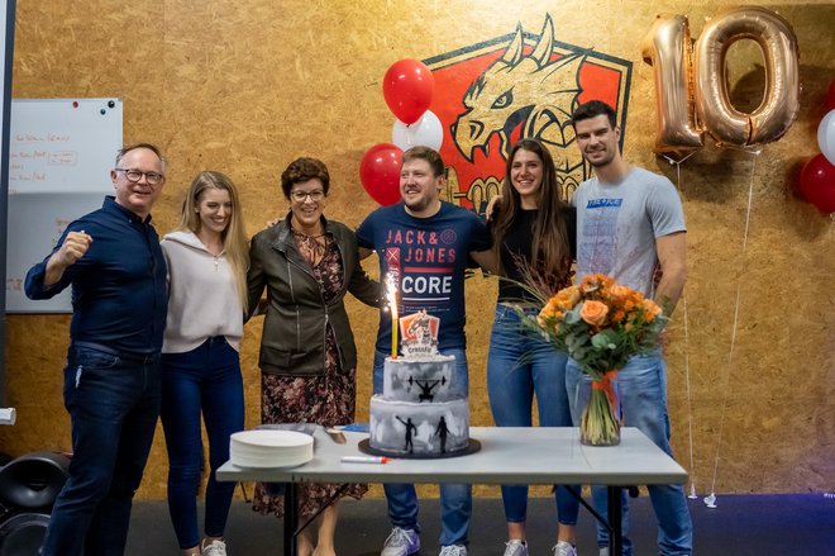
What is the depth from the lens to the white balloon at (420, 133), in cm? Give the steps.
Edges: (391, 130), (443, 130)
Real span across the line of sight ≈ 24.4 cm
Apparent span = 443 − 391 = 52 px
Focal length ≈ 850 px
Depth = focal length × real span ÷ apparent span = 850 × 24.4 ÷ 52 = 398.8 cm
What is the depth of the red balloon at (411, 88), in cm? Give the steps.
Edges: (408, 58), (408, 125)
Real span across the line of sight ≈ 30.7 cm
Apparent span = 125 − 58 = 67 px
Depth = focal length × real span ÷ apparent span = 850 × 30.7 ÷ 67 = 389.5 cm
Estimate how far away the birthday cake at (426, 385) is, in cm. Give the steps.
Edges: (424, 312), (424, 457)
Real span across the line of sight ≈ 38.6 cm
Apparent span = 457 − 312 = 145 px
Depth = focal length × real span ÷ apparent span = 850 × 38.6 ÷ 145 = 226.3 cm
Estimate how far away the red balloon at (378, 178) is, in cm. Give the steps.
Edges: (381, 143), (381, 205)
Real span across the line of sight ≈ 29.1 cm
Apparent span = 205 − 143 = 62 px
Depth = focal length × real span ÷ apparent span = 850 × 29.1 ÷ 62 = 399.0 cm
